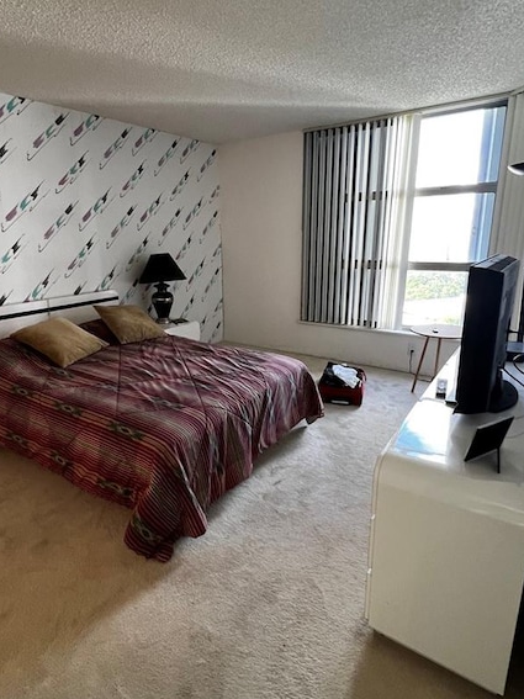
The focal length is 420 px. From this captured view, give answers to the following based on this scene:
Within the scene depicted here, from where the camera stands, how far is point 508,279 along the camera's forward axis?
64.8 inches

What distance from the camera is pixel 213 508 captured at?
85.6 inches

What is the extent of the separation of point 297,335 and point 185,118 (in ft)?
8.07

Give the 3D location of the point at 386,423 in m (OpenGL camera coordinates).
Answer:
(0.87, -0.53, -3.17)

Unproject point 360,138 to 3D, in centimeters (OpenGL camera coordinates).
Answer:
(89, 198, -401)

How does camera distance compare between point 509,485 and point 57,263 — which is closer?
point 509,485

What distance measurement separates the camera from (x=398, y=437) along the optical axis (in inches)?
59.8

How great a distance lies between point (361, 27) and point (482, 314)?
1.62 meters

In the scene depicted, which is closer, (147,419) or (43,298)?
(147,419)

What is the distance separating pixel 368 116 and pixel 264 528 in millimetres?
3582

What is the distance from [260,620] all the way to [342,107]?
12.0ft

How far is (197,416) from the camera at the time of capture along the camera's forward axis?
208 centimetres

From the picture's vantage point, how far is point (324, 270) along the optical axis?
445 centimetres

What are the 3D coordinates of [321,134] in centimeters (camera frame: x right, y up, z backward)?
(56, 211, -418)

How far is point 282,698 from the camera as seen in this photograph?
1316 mm

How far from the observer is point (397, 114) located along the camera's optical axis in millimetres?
3797

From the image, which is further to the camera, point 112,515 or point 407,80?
point 407,80

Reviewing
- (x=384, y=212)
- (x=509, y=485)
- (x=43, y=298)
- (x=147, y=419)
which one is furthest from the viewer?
(x=384, y=212)

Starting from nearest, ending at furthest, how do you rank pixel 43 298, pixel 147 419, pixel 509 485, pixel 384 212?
pixel 509 485 → pixel 147 419 → pixel 43 298 → pixel 384 212

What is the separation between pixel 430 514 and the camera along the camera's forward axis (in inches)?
51.6

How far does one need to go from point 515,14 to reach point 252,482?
2653mm

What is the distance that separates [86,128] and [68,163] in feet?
1.19

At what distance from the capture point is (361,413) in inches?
131
